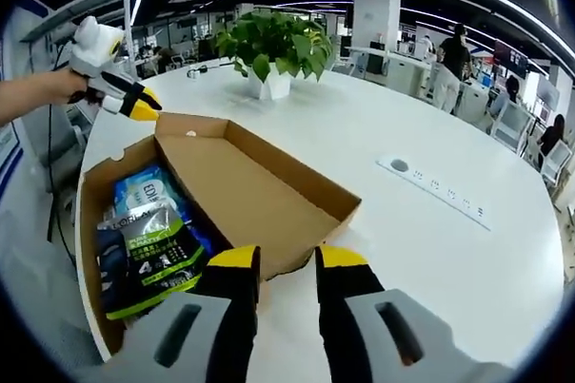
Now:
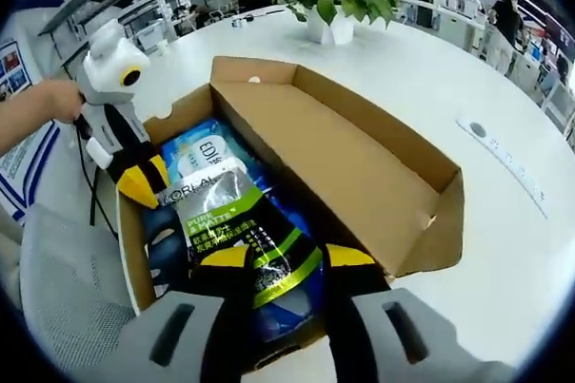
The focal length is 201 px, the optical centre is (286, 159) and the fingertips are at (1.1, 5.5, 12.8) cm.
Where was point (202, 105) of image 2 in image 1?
[147, 154]
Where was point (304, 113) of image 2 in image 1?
[227, 163]
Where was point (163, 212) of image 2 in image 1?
[112, 233]
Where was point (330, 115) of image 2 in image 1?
[250, 163]
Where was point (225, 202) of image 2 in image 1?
[157, 229]
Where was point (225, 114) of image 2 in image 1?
[165, 162]
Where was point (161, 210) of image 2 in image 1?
[111, 232]
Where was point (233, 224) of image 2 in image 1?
[161, 244]
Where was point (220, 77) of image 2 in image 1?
[162, 130]
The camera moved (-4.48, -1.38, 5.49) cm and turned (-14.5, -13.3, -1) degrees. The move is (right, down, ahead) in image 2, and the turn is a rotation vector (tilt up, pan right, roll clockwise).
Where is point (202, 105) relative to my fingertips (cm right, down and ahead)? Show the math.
Same point in image 1: (147, 154)
Lens distortion: too large to triangulate
Depth by eye ~ 26.0 cm
Right of the camera ~ -12.0 cm
Down from the camera ~ -7.6 cm
Offset = (right, down, depth) - fingertips = (-12.0, -7.6, 26.0) - (1.1, 5.5, 12.8) = (-13.1, -13.1, 13.2) cm
Is that point where the fingertips would close? no
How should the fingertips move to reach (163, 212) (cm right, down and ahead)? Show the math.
Same point in image 1: (112, 233)
Lens distortion: too large to triangulate
Depth by eye ~ 16.1 cm
Right of the camera ~ -11.8 cm
Down from the camera ~ 5.1 cm
Offset = (right, down, depth) - fingertips = (-11.8, 5.1, 16.1) - (1.1, 5.5, 12.8) = (-12.9, -0.4, 3.3) cm
Is that point where the fingertips would close? no
